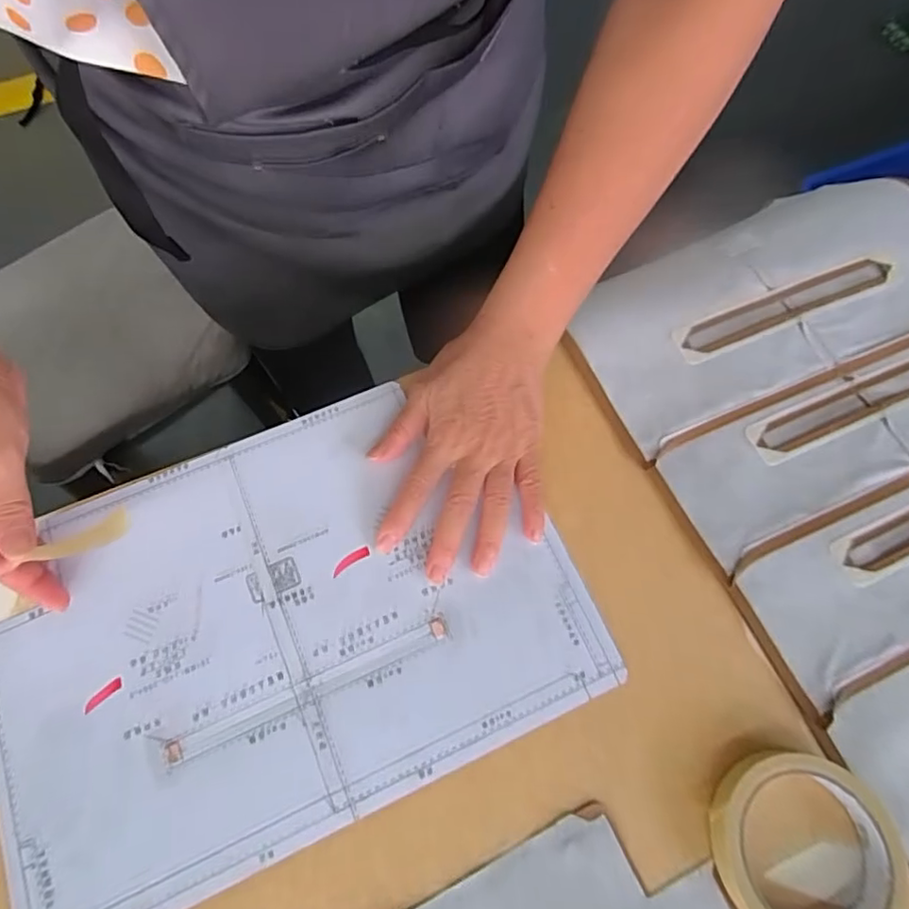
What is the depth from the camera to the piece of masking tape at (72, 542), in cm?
35.0
